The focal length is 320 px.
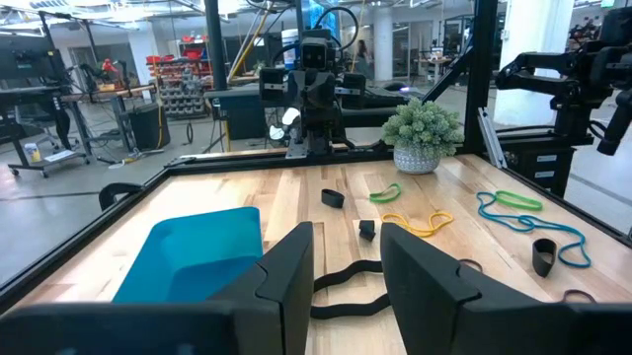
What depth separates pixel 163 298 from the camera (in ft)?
0.989

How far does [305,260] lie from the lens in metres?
0.081

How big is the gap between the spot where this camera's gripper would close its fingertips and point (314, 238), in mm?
263

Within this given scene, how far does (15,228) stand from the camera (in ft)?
6.720

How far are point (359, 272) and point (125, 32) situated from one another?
4.190 m

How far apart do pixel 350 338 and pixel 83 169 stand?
11.202ft

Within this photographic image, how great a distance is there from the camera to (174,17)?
137.22 inches

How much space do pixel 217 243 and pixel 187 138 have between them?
3.183 metres

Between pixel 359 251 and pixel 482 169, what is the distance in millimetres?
266

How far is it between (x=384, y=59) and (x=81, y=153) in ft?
10.467

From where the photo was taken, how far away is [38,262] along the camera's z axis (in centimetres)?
36.7

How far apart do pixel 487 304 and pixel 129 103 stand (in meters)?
4.160

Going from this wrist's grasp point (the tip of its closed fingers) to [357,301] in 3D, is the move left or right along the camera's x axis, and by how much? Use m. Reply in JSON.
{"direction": "right", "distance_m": 0.024}

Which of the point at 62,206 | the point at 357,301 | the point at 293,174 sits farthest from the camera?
the point at 62,206

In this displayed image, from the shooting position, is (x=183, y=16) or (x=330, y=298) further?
(x=183, y=16)

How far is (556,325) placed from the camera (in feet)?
0.123

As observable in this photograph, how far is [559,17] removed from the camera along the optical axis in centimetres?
273.5

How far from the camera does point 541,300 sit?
26.3 cm

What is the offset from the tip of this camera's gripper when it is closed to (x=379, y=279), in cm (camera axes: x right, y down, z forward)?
(4.7, 7.4, 19.2)

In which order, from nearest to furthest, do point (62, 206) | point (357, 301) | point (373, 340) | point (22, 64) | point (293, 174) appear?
point (373, 340) → point (357, 301) → point (293, 174) → point (62, 206) → point (22, 64)

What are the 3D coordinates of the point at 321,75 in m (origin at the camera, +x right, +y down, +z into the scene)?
(0.004, -0.166, 0.503)

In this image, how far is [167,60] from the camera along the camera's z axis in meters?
3.492

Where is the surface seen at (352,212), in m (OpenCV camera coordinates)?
(0.042, 0.040, 0.409)

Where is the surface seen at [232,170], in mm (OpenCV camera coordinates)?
(-152, -19, 565)

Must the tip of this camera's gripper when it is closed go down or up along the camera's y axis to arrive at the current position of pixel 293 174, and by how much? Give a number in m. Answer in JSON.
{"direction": "up", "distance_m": 0.030}

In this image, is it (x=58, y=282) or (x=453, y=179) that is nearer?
(x=58, y=282)

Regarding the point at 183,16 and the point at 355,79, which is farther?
the point at 183,16
